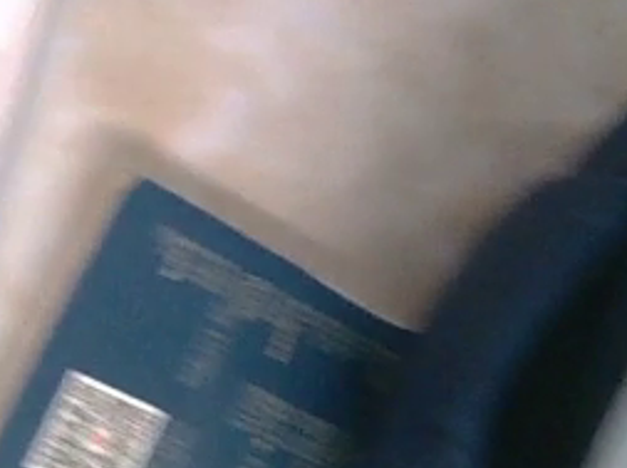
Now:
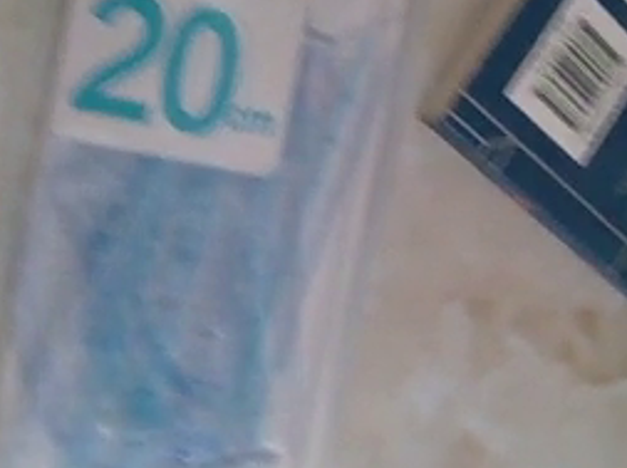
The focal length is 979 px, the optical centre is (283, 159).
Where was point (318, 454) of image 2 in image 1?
out of view
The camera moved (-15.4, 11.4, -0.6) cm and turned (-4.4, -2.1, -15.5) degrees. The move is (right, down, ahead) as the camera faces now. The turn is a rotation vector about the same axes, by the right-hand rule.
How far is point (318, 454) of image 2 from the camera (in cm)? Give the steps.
In image 1: out of view, so can't triangulate
Estimated depth ≈ 22.8 cm
